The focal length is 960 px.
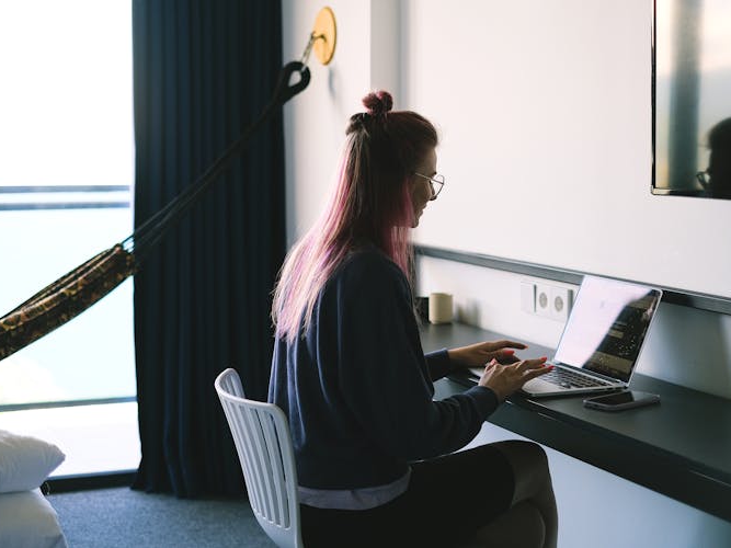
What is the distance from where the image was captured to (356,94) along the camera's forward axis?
296 centimetres

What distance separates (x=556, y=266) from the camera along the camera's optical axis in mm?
2287

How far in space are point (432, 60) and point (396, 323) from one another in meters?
1.38

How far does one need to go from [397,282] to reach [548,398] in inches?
16.8

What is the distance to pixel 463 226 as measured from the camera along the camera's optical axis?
2.66 m

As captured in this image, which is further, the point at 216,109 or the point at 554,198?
the point at 216,109

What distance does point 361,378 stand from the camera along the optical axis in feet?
5.17

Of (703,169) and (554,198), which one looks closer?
(703,169)

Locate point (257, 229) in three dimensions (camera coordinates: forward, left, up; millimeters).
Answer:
(3452, 389, 159)

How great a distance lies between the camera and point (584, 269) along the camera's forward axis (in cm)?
220

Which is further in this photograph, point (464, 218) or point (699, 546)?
point (464, 218)

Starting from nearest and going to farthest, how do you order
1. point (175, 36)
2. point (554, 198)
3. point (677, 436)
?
point (677, 436) < point (554, 198) < point (175, 36)

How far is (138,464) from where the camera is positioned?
351 centimetres

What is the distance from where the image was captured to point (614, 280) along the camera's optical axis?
6.64 feet

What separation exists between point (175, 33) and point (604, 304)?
6.38ft

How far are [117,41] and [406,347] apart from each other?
2380 mm

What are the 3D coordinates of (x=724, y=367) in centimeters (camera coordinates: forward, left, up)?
(183, -68, -18)

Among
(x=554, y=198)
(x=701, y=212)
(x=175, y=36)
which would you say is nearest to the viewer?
(x=701, y=212)

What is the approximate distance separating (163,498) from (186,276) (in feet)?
2.53

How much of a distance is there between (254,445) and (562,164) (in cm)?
102

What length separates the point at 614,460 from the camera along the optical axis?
1.61 metres

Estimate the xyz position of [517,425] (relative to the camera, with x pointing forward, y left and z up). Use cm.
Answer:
(189, -30, -30)

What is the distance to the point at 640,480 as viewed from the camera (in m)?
1.55
